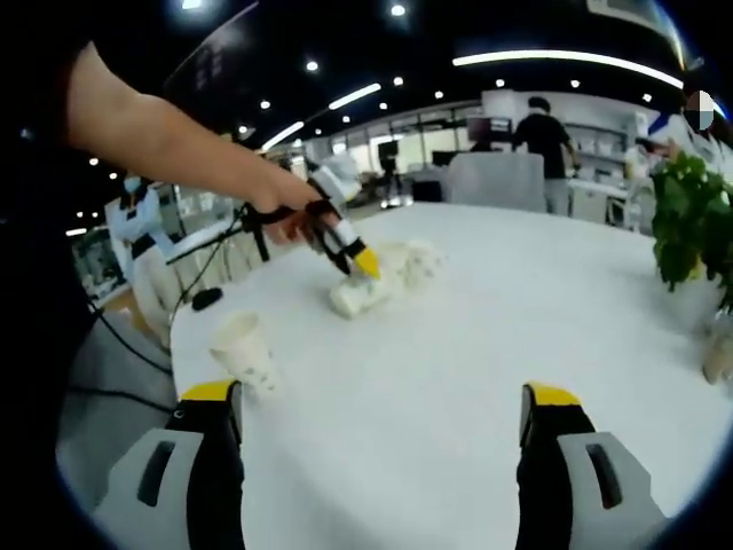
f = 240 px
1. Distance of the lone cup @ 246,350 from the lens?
0.214 meters
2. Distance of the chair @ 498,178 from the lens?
0.924 meters
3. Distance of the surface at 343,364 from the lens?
0.297 meters
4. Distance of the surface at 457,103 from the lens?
4.264 meters
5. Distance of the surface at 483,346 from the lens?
0.283 meters
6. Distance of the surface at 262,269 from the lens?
0.672 meters
